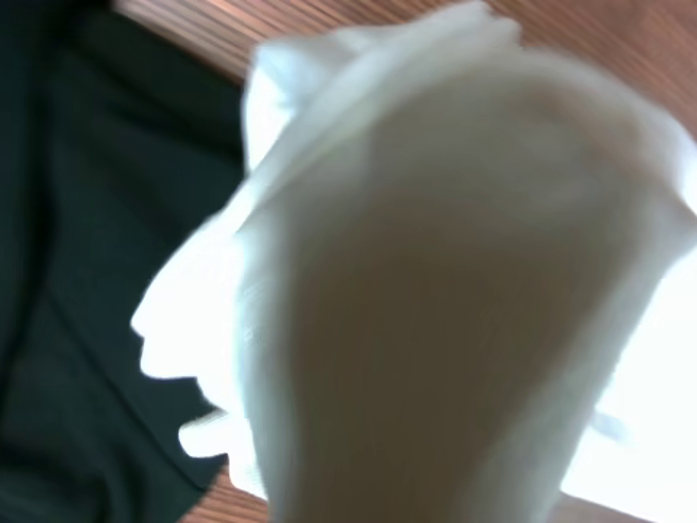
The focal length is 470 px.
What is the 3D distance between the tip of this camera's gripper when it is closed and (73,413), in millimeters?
137

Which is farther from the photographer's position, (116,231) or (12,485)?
(12,485)

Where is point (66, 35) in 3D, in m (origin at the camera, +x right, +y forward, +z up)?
(-0.066, 0.115, 0.053)

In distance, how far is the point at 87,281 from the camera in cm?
15.3

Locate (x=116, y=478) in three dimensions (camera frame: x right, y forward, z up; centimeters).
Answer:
(-9.2, 19.3, -8.6)

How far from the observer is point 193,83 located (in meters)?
0.125

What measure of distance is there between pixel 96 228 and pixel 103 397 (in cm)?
6.9

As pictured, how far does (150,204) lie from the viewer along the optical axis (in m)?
0.135

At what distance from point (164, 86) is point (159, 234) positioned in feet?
0.137

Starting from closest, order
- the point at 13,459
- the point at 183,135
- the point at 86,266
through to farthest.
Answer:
the point at 183,135
the point at 86,266
the point at 13,459

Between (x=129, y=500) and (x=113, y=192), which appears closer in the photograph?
(x=113, y=192)

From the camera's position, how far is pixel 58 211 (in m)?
0.140

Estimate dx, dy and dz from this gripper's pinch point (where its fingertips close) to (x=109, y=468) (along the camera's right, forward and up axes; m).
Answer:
(-0.100, 0.096, -0.047)

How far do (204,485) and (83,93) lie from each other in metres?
0.158

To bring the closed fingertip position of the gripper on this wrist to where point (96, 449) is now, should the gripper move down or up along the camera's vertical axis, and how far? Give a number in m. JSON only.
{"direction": "down", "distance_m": 0.038}

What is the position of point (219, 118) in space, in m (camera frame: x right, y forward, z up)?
(-0.034, 0.129, 0.038)

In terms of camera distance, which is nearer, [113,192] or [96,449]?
[113,192]

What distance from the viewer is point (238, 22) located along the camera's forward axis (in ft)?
0.429

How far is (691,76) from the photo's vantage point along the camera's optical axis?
14.5 centimetres

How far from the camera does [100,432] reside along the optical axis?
183 millimetres

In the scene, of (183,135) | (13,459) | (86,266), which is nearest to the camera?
(183,135)

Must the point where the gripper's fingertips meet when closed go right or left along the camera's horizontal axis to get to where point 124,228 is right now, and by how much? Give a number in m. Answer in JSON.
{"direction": "left", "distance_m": 0.071}

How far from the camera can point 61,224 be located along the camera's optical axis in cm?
14.3

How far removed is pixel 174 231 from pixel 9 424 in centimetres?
10.7

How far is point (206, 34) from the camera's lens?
0.131 metres

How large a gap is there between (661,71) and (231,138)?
13.6 cm

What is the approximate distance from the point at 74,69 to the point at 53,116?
0.014 m
